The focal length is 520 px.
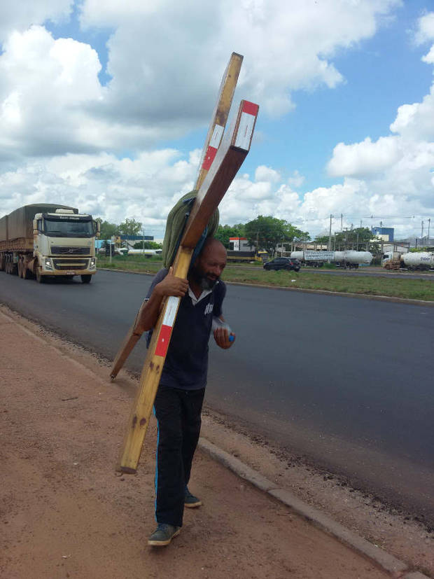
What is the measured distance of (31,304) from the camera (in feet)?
47.0

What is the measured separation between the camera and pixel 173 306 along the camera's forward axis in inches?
104

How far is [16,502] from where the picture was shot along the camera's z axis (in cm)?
316

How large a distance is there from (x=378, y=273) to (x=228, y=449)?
144 ft

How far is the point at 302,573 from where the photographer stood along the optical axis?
2553 millimetres

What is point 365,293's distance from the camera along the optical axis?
62.1 feet

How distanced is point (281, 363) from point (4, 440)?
423cm

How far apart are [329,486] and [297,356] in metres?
4.38

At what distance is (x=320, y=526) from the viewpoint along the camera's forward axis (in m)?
2.98

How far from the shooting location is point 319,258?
6625 centimetres

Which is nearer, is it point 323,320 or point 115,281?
point 323,320

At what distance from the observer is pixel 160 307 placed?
2764 mm

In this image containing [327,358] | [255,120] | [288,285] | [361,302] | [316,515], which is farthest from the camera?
[288,285]

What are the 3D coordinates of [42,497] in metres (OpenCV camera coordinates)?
(-1.08, 1.28, 3.22)

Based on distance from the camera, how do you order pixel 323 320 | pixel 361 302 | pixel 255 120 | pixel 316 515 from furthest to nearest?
pixel 361 302 > pixel 323 320 > pixel 316 515 > pixel 255 120

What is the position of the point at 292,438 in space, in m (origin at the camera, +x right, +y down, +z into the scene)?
(0.67, 1.32, 4.61)

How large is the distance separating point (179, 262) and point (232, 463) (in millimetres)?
1800

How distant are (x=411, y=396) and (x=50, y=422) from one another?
394 cm

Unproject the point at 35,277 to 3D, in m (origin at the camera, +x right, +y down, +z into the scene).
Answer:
(-9.44, -0.62, 27.17)

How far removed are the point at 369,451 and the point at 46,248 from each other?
1961 centimetres

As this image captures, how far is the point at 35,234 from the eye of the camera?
2300cm

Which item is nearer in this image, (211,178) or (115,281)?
(211,178)

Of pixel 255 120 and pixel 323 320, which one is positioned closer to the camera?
pixel 255 120
